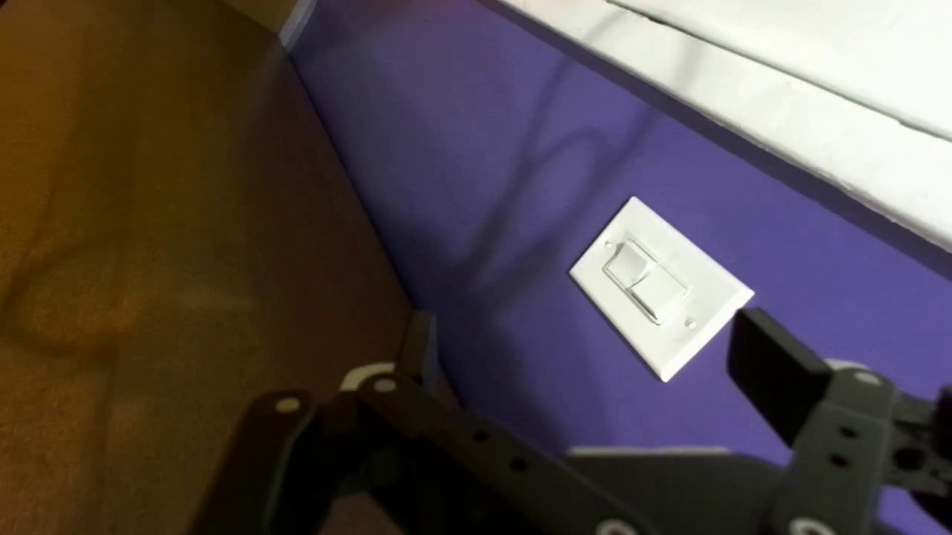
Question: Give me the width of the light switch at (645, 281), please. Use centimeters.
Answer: 3.1 cm

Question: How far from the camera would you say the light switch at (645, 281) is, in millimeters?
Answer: 382 mm

